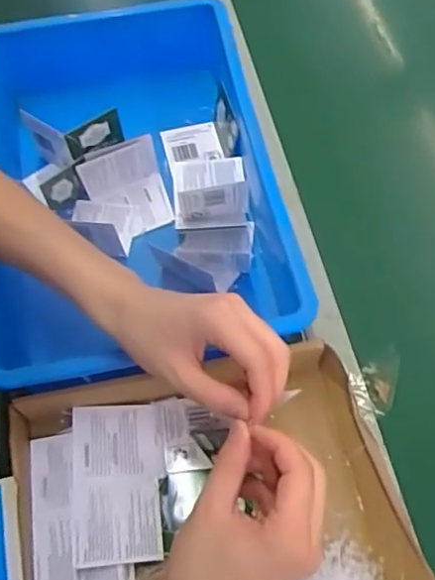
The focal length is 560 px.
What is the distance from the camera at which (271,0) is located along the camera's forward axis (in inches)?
82.26

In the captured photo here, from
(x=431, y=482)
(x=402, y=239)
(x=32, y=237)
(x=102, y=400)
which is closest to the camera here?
(x=32, y=237)

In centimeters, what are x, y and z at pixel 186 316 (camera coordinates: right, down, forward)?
(-2.0, 1.7, 36.6)

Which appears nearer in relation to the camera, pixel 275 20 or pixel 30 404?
pixel 30 404

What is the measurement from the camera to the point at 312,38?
207.5 cm

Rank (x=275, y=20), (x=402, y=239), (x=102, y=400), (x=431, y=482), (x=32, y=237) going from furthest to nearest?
(x=275, y=20), (x=402, y=239), (x=431, y=482), (x=102, y=400), (x=32, y=237)

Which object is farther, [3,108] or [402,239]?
[402,239]

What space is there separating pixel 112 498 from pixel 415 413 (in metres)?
0.506

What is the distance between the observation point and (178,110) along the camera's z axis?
76.0cm

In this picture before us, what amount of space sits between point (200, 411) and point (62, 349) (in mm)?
135

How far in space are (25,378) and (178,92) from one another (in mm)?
460

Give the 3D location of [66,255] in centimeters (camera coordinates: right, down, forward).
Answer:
(-11.4, -2.6, 42.4)

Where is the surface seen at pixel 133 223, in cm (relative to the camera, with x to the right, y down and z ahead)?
(-8.9, -7.0, 59.4)

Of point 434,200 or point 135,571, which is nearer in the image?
point 135,571

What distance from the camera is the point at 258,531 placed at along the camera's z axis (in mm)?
318

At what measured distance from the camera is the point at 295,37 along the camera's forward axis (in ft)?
6.771

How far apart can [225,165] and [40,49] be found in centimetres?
26.1

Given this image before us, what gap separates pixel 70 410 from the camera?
1.598ft

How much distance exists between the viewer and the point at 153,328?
37.8 cm

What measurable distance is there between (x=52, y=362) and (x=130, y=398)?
90 millimetres

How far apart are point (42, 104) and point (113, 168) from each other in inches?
8.29

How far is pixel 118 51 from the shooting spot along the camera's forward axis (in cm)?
67.4

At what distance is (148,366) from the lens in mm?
382
